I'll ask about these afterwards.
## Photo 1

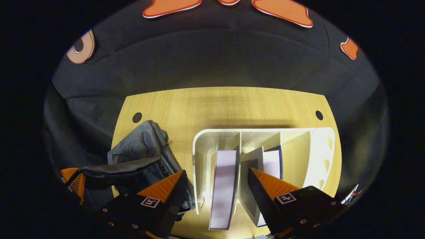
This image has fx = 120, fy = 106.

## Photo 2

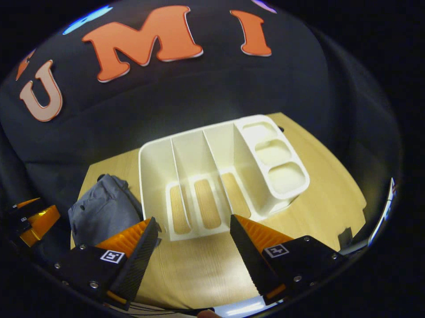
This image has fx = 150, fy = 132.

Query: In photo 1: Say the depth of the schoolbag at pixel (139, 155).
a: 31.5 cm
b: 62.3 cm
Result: a: 31.5 cm
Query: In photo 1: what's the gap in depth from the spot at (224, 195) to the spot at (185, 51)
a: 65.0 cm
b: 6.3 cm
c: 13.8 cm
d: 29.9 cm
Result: c: 13.8 cm
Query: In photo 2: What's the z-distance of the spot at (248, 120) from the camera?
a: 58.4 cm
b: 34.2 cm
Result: b: 34.2 cm
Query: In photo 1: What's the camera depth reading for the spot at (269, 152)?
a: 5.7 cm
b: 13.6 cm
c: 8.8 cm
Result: b: 13.6 cm
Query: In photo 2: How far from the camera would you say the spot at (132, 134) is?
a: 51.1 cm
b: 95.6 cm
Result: a: 51.1 cm
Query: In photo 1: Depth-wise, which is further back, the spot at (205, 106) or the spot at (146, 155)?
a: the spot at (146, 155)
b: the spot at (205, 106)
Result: b: the spot at (205, 106)
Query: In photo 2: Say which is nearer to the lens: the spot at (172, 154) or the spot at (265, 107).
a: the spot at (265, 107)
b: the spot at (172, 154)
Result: b: the spot at (172, 154)
